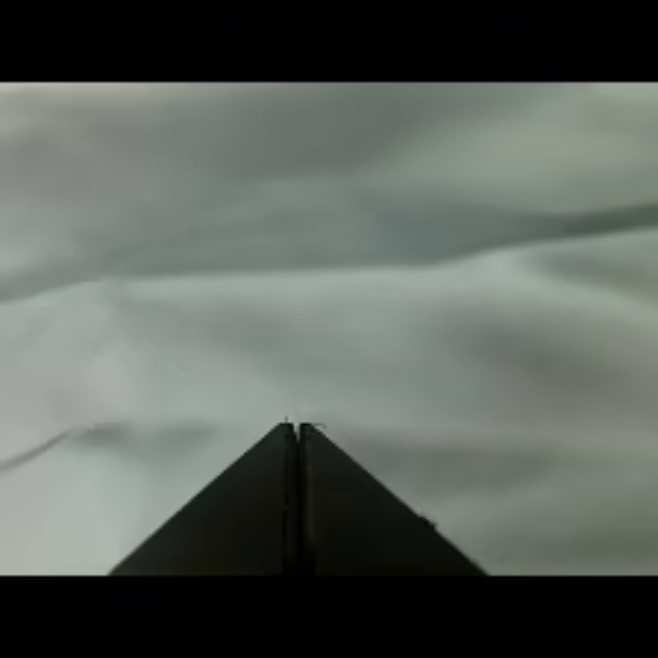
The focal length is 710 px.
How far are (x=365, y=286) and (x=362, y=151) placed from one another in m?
0.054

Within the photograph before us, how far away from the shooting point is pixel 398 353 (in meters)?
0.302

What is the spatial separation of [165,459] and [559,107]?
0.744ft

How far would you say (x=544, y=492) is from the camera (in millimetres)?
314

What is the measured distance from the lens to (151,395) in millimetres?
244

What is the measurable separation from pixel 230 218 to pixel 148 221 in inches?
1.23

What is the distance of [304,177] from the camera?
27.1 cm

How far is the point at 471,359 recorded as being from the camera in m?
0.312

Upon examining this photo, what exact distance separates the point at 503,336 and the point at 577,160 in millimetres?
85

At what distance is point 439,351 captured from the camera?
1.014ft

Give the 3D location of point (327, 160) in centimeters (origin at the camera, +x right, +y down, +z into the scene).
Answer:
(0.8, -7.1, 27.5)

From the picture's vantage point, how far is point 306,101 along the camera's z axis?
0.268m

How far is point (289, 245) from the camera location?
0.270 m

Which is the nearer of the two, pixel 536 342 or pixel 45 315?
pixel 45 315

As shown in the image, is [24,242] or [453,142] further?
[453,142]

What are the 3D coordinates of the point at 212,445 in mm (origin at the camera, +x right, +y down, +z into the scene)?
(-34, 38, 259)

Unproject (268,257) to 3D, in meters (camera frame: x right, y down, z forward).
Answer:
(-0.014, -0.032, 0.266)

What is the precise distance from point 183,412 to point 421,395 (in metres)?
0.109

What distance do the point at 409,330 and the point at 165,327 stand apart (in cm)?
11.0

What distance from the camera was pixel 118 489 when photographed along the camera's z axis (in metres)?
0.240

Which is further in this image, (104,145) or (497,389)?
(497,389)
